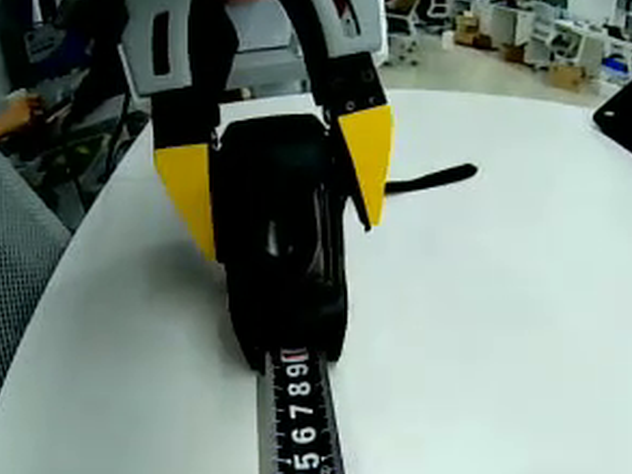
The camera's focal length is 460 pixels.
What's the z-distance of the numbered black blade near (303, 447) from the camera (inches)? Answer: 5.3 inches
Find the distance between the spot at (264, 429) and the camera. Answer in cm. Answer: 15.4 centimetres
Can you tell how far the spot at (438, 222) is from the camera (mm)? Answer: 272 millimetres
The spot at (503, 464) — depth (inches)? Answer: 5.2 inches
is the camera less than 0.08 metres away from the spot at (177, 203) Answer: no
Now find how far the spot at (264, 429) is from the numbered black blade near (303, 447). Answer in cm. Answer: 2.5 centimetres
